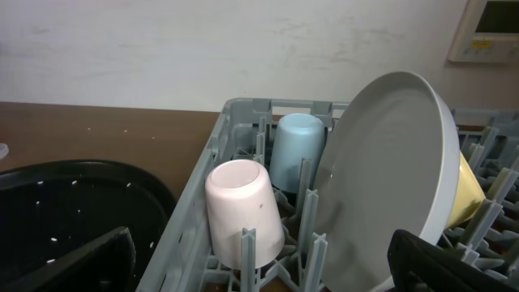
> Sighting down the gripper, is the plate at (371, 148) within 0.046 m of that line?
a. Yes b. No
b. No
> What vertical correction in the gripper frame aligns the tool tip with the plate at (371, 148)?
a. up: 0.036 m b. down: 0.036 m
b. down: 0.036 m
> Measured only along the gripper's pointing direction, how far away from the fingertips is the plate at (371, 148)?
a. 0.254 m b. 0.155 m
b. 0.155 m
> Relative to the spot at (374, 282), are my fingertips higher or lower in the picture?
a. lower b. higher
b. higher
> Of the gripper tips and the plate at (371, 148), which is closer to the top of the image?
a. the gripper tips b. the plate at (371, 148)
b. the plate at (371, 148)
